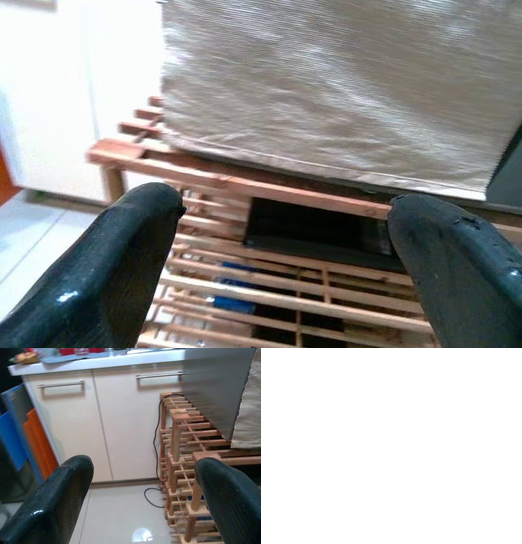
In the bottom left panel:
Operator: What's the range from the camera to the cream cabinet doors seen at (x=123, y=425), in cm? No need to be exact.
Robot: ~86 cm.
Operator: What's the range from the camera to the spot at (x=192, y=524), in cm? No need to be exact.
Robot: ~54 cm.
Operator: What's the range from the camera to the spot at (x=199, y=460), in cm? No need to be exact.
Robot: ~11 cm.
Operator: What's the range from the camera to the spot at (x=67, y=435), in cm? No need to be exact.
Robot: ~89 cm.
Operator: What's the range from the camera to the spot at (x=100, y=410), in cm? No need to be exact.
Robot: ~81 cm.
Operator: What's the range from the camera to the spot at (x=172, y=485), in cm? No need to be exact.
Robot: ~71 cm.
